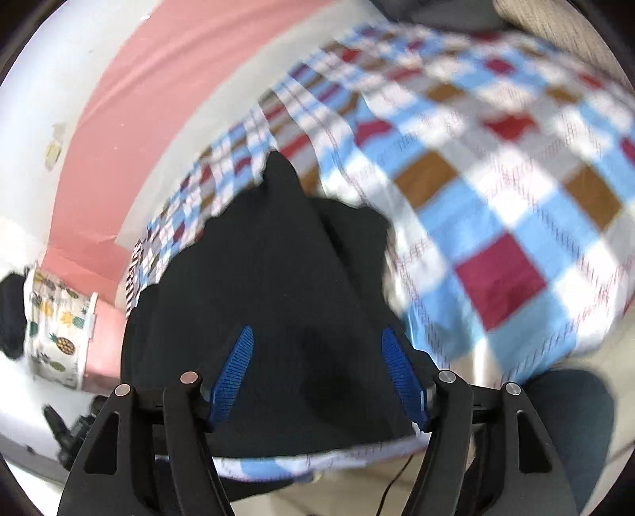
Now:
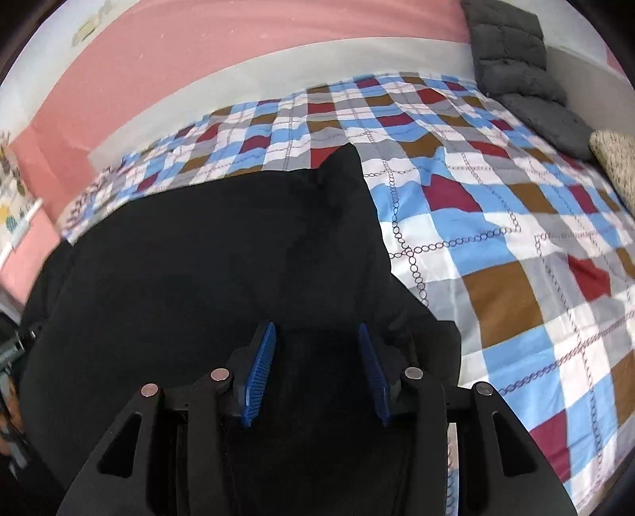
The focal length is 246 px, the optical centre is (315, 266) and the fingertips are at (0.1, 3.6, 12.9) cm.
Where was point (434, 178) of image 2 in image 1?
[361, 127]
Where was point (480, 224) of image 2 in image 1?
[399, 141]
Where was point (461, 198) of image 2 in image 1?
[382, 131]
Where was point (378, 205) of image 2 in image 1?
[326, 170]
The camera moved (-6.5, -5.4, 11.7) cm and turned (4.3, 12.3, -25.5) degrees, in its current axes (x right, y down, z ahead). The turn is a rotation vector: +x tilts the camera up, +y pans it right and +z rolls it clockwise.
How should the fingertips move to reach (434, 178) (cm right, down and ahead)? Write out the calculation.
Same point in image 1: (361, 127)
Lens distortion: large, but it mostly cancels out here
Without the rotation = (361, 127) rotated by (-4.3, -12.3, 25.5) degrees = (356, 174)
Parallax in x = 356 - 434 = -78 px
Pixels from centre = 356 - 315 = 41 px
Depth = (focal length * move right - pixels from centre * move ahead) / parallax = (246 * (-6.5) - 41 * 11.7) / (-78) = (-1599 - 479.7) / (-78) = -2078.7 / (-78) = 26.6 cm
Right of the camera ≈ 14.9 cm
Down from the camera ≈ -11.1 cm
Offset = (right, down, depth) - fingertips = (14.9, -11.1, 26.6) - (0.1, 3.6, 12.9) = (14.8, -14.7, 13.7) cm
If I closed now, would that point be between the fingertips? no
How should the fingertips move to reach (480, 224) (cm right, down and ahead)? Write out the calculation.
Same point in image 1: (399, 141)
Lens distortion: too large to triangulate
Depth ≈ 21.4 cm
Right of the camera ≈ 17.5 cm
Down from the camera ≈ -4.5 cm
Offset = (right, down, depth) - fingertips = (17.5, -4.5, 21.4) - (0.1, 3.6, 12.9) = (17.4, -8.1, 8.5) cm
If I closed now, would that point be between the fingertips? no
